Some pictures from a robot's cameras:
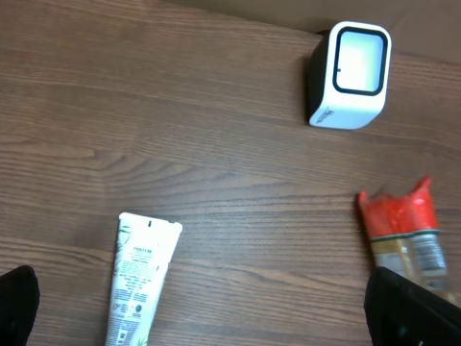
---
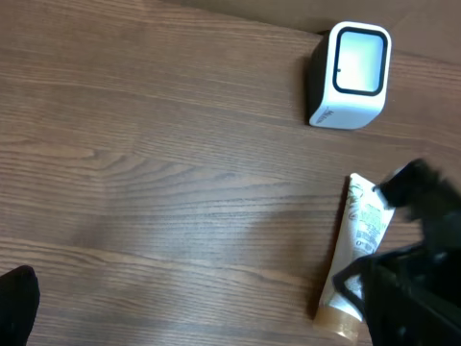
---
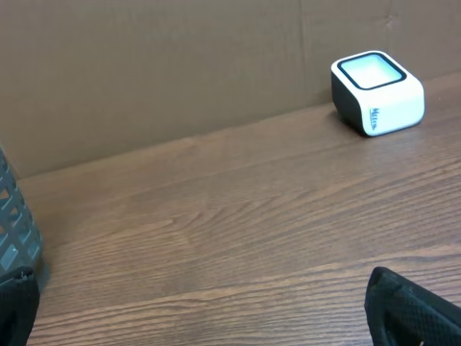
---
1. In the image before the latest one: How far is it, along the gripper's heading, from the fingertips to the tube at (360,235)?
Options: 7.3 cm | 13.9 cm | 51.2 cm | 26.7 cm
26.7 cm
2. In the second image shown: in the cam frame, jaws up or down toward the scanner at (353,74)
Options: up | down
up
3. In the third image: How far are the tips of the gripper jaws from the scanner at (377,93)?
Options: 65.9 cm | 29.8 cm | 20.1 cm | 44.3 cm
44.3 cm
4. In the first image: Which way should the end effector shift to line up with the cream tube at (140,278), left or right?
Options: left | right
left
